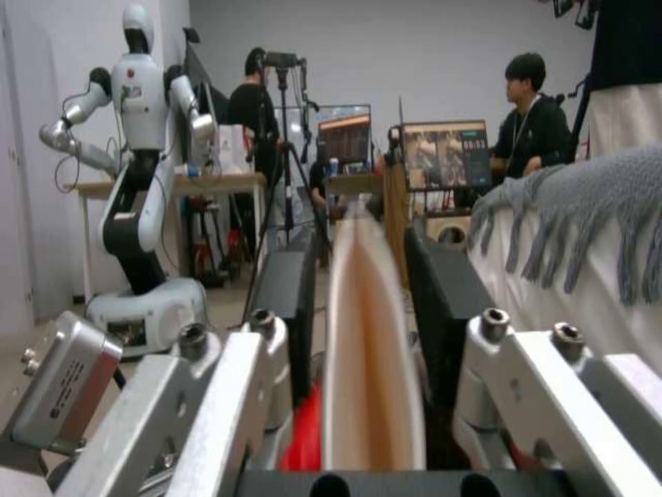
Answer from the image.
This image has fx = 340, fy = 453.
> Verify: pixel (123, 213) has smaller depth from the camera than pixel (433, 153).
Yes
> What's the z-distance of pixel (32, 34) from the camera? Roughly is fine.
201 centimetres
> Give me the depth of pixel (508, 269). Roughly is fine.
60 centimetres
